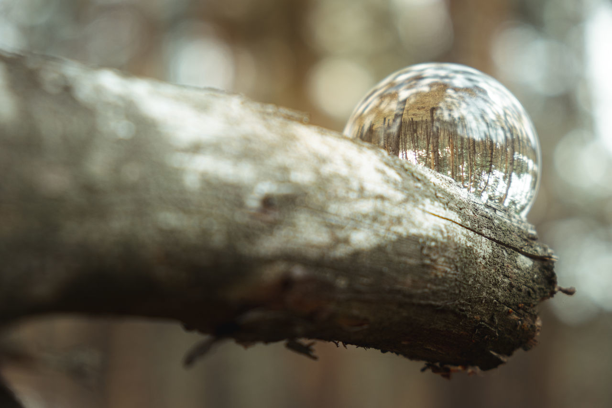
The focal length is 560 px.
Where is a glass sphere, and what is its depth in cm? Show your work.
Pixel: (456, 129)
Edge pixels: (371, 91), (539, 170)
Apparent size = sqrt((539 - 371)^2 + (170 - 91)^2) = 186 px
True size: about 7.5 cm
Distance from the camera = focal length * true size / apparent size = 560 * 7.5 / 186 = 22.6 cm
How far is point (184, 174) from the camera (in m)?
0.14
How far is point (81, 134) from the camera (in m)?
0.14
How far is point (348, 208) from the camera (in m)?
0.17
